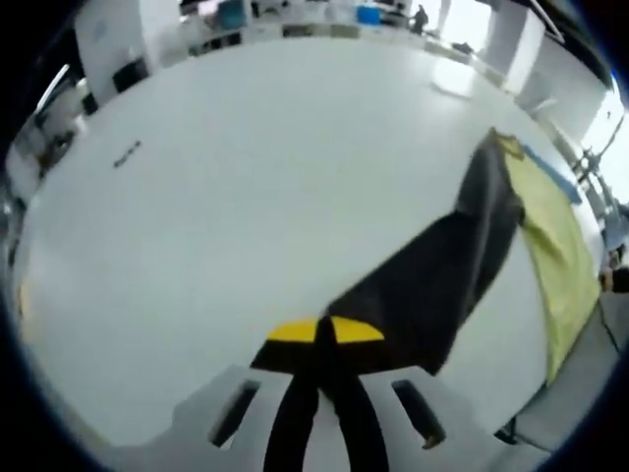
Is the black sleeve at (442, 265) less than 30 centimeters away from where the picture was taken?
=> yep
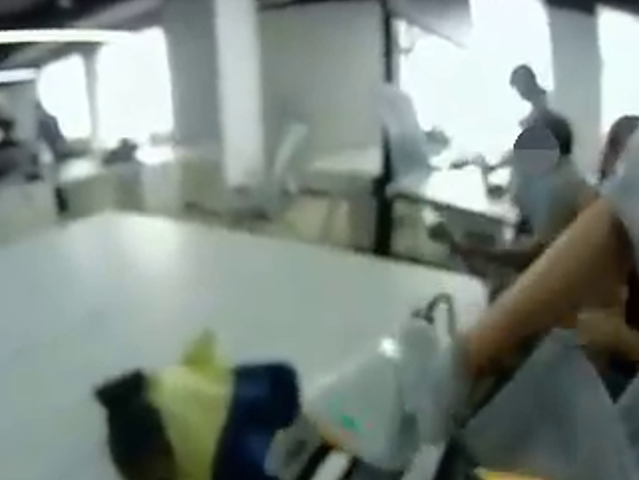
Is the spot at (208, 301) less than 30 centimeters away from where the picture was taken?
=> nope
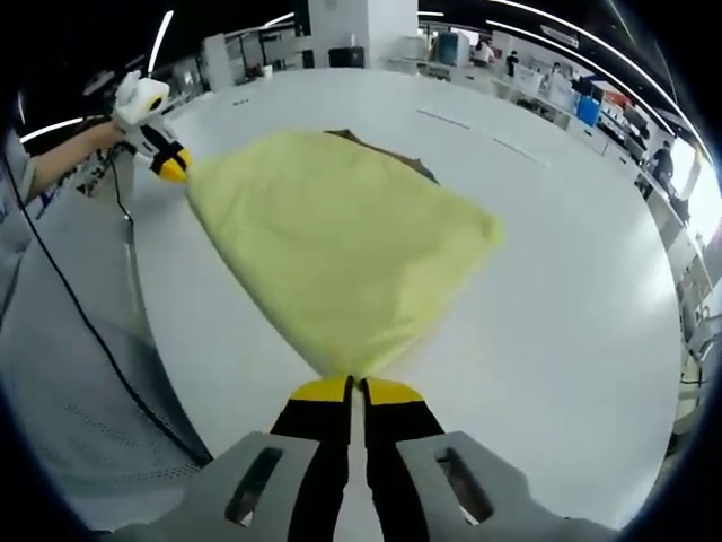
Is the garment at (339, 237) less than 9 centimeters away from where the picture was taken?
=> nope
